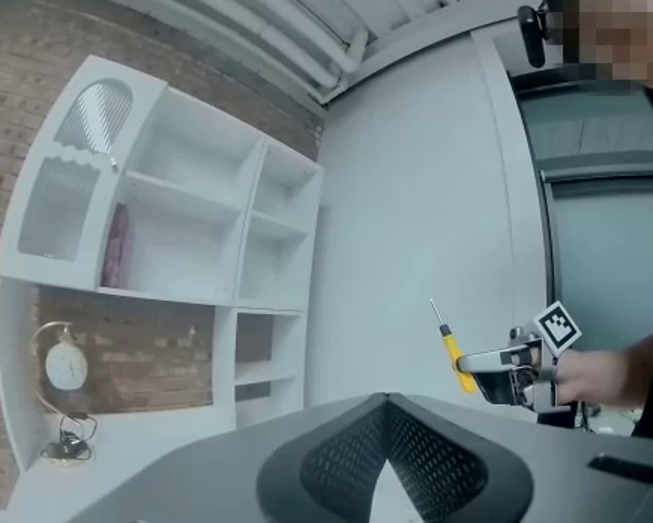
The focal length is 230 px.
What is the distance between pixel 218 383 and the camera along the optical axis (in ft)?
2.65

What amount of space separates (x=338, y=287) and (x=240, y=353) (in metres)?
0.56

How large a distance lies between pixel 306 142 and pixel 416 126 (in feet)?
2.51

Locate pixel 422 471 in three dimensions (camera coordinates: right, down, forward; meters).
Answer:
(0.033, 0.084, 0.063)

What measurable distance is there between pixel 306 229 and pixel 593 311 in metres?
1.23

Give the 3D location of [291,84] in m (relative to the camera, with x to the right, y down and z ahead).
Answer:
(-0.278, -1.157, 1.337)

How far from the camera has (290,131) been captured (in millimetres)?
1372

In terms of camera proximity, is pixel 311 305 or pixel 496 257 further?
pixel 311 305

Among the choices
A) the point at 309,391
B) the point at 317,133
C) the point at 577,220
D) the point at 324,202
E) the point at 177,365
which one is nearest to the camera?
the point at 577,220

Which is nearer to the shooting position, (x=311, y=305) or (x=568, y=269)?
(x=568, y=269)

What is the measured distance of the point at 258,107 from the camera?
1.23 m

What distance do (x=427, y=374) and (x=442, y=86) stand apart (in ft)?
4.34

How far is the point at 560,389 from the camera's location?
0.602ft

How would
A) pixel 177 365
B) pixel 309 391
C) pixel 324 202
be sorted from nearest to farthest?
pixel 177 365, pixel 309 391, pixel 324 202

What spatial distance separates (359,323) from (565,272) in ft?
2.92

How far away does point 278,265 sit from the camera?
1.15 m

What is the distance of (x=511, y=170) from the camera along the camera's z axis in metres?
0.58

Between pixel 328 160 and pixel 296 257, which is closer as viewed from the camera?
pixel 296 257

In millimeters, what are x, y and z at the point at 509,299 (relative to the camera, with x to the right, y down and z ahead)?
(547, 113, 534)

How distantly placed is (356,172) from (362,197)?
18.2 cm

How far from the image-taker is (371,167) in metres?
1.10

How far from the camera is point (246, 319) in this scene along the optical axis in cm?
107.3

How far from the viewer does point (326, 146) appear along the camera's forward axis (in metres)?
1.47
